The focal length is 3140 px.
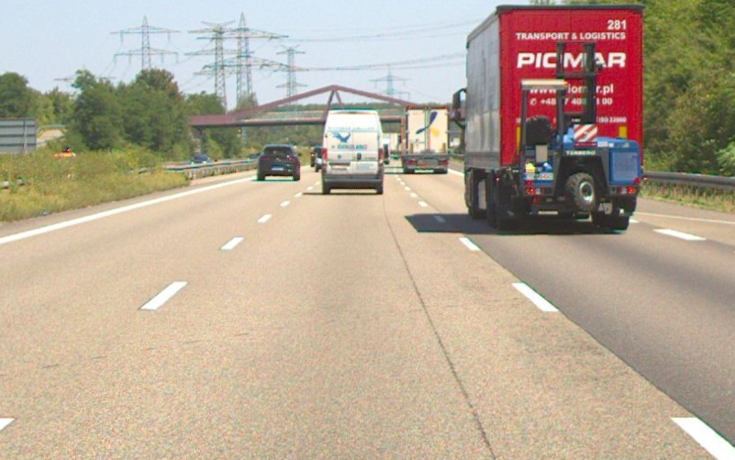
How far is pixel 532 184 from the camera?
54.5m

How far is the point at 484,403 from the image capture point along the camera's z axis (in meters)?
18.4

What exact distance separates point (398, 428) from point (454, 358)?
553 centimetres

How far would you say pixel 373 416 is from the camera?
17.6m

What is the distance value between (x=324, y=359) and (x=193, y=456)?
272 inches

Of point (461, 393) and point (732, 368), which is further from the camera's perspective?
point (732, 368)

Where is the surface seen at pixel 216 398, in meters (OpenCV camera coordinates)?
(-0.91, 1.01, 19.00)

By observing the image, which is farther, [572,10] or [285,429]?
[572,10]

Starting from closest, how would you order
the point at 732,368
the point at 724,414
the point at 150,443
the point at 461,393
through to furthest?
the point at 150,443 < the point at 724,414 < the point at 461,393 < the point at 732,368

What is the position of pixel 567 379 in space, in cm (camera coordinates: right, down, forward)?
(129, 96, 2025)

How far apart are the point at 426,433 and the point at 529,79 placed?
37822 mm

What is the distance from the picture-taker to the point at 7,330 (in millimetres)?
25504

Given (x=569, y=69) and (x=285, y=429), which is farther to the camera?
(x=569, y=69)

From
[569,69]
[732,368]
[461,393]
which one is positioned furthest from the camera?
[569,69]

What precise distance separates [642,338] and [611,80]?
30002 millimetres

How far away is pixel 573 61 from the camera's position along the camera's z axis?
54567 millimetres

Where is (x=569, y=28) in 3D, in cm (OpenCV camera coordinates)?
(351, -347, 5454)

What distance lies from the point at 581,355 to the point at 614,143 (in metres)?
30.6

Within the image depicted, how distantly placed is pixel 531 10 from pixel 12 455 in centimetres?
3928

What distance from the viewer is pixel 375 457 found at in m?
15.2

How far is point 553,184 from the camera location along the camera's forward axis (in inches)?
2093

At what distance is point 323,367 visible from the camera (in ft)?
69.3

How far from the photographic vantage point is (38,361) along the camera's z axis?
2193 cm
